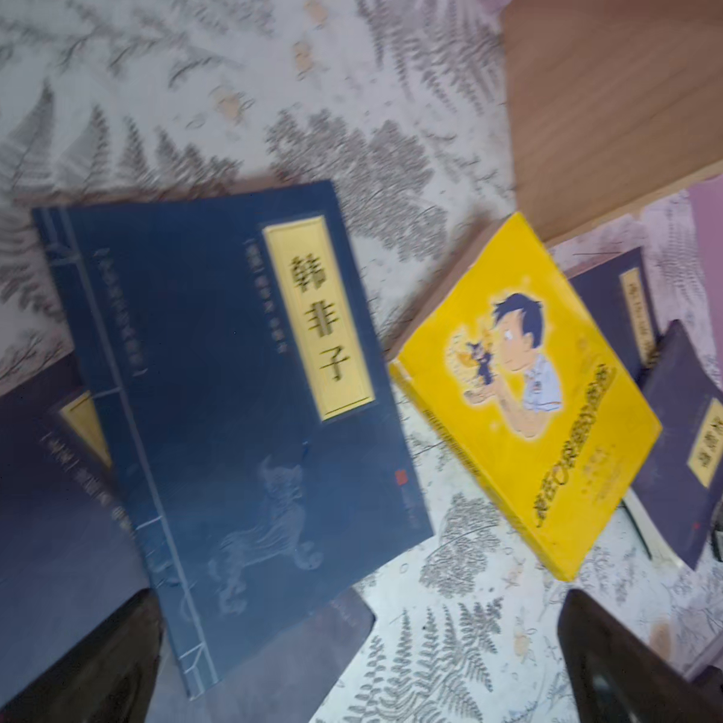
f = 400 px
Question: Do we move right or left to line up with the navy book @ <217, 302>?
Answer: left

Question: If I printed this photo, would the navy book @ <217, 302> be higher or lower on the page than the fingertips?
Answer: higher

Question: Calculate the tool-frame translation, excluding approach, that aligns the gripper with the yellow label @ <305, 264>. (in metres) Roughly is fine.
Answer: 0.03 left / 0.05 up

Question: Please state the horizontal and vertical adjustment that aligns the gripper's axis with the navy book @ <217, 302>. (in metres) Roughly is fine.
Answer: 0.06 left / 0.04 up

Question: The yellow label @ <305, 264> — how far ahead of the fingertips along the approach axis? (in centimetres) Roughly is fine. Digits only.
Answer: 14

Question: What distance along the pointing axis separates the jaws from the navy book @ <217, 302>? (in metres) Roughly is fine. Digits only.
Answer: 0.12

